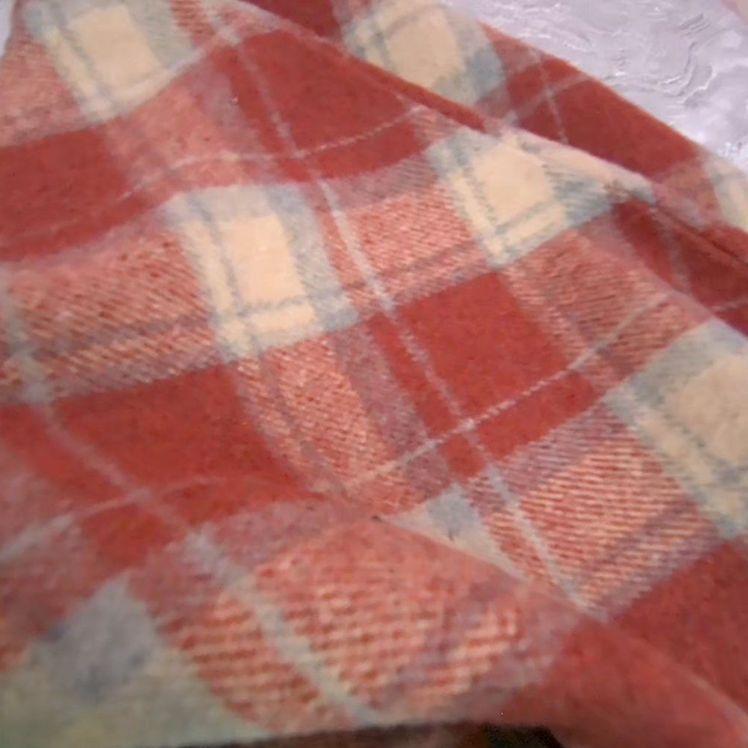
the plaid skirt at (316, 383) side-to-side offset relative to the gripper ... 0.3 centimeters left.
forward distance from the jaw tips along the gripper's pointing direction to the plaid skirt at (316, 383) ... 5.7 centimeters.
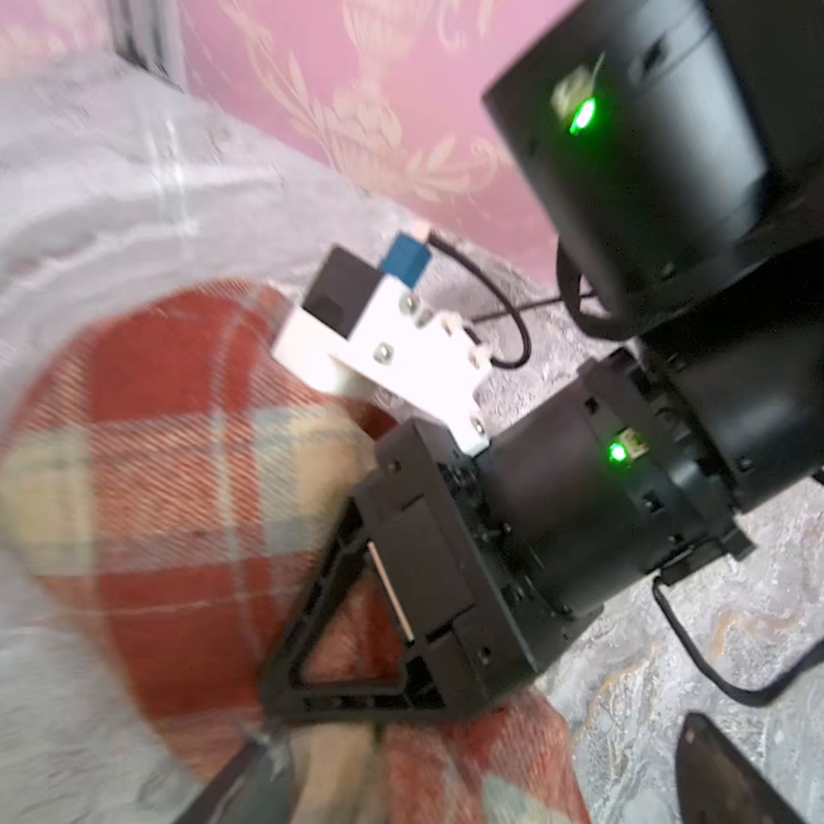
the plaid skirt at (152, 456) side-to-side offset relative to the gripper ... 10.3 centimeters left.
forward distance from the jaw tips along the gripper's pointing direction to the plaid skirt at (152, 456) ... 8.6 centimeters.
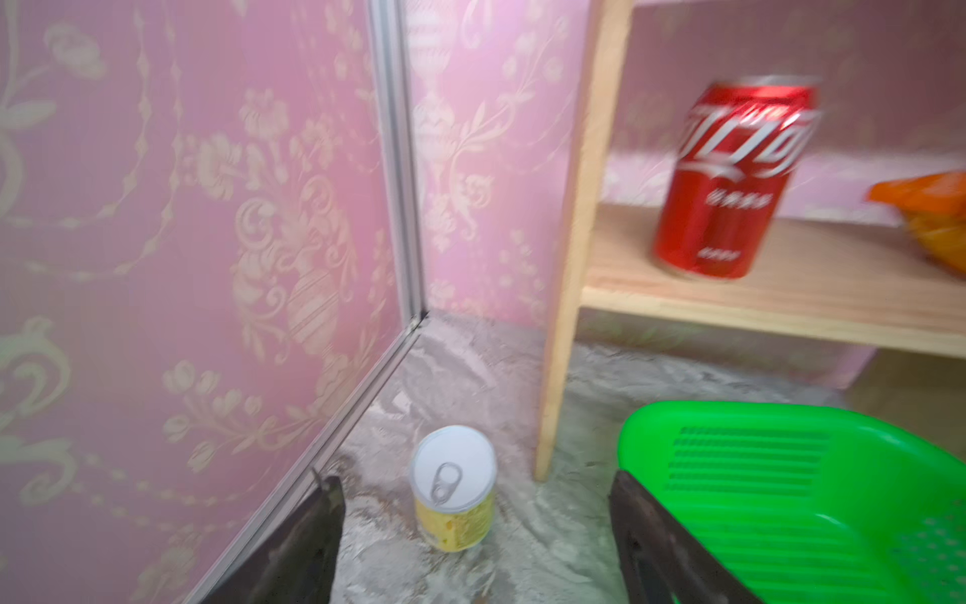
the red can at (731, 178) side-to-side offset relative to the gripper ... 14.9 centimeters right.
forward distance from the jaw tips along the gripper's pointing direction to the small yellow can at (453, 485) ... 12.2 centimeters.
